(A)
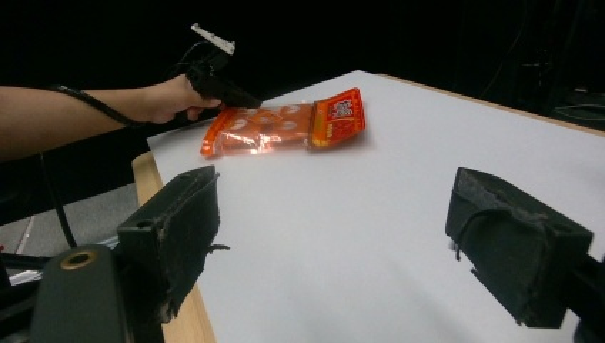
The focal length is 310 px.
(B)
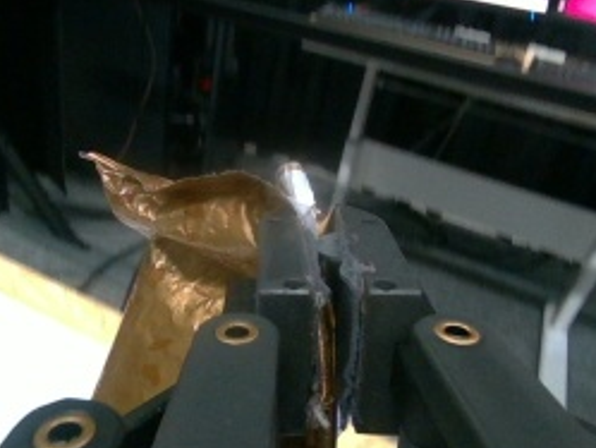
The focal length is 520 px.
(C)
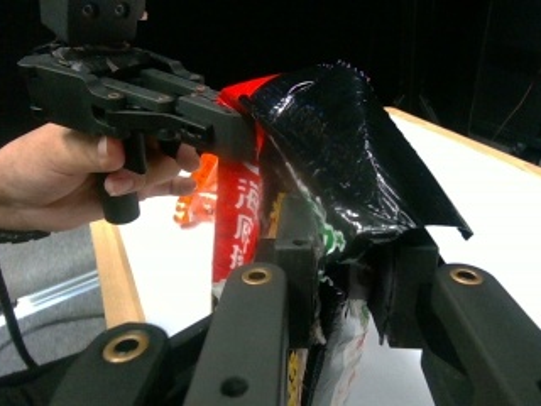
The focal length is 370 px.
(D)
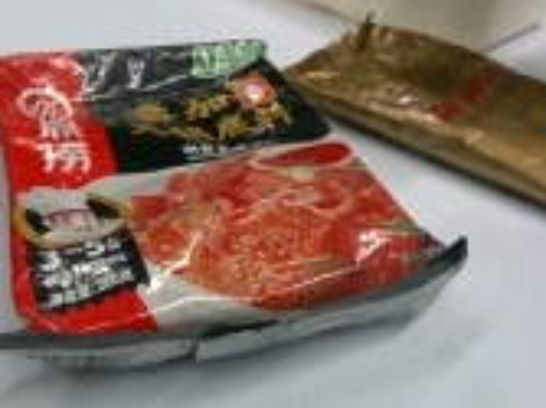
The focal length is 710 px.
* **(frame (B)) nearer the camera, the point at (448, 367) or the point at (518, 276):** The point at (448, 367)
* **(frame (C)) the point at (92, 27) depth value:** 21.3 cm
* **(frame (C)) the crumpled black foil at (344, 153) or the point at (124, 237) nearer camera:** The crumpled black foil at (344, 153)
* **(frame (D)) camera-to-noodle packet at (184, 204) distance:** 24.3 cm
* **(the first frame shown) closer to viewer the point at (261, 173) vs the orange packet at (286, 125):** The point at (261, 173)
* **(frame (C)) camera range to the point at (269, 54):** 130.1 cm
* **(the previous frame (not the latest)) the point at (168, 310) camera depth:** 37.8 cm
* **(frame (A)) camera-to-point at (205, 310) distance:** 26.6 cm
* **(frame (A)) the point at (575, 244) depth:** 6.2 cm
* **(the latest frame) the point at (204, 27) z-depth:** 46.2 cm
